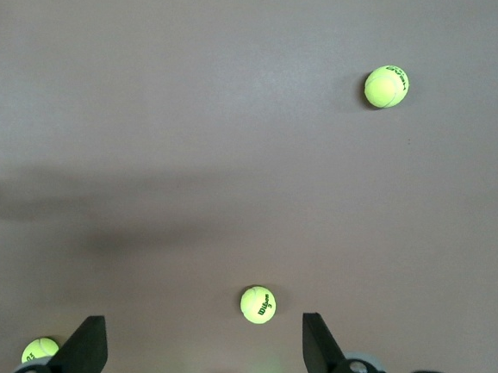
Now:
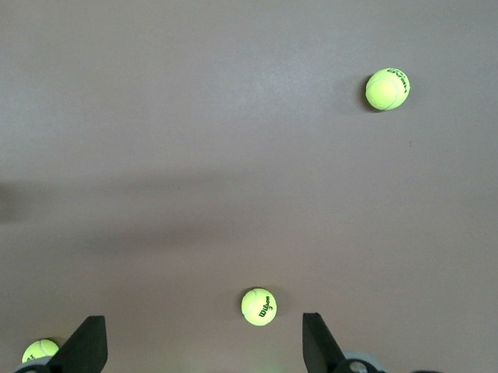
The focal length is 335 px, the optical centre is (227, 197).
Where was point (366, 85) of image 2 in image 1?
[365, 83]
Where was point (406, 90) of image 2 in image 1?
[405, 87]
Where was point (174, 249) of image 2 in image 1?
[173, 247]
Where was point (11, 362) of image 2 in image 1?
[11, 362]
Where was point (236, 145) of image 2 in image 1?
[235, 143]
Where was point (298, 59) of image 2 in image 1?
[297, 57]
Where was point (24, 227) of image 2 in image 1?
[23, 226]
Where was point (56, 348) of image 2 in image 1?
[56, 347]
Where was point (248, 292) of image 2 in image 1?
[247, 290]
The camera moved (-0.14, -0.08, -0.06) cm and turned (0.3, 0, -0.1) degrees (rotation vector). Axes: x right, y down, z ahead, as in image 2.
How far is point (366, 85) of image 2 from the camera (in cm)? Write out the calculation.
In image 1: (365, 83)
Lens distortion: small
With the camera's turn undone = (365, 83) rotated by (-0.3, 0, 0.1) degrees = (365, 85)
Disparity in x = 365 - 366 = -1 px, too small to triangulate
Estimated depth ≈ 55.9 cm
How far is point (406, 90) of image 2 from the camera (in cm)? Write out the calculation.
In image 1: (405, 87)
Lens distortion: small
With the camera's turn undone = (405, 87) rotated by (-0.3, 0, 0.1) degrees = (405, 89)
Disparity in x = 405 - 406 = -1 px, too small to triangulate
Estimated depth ≈ 52.6 cm
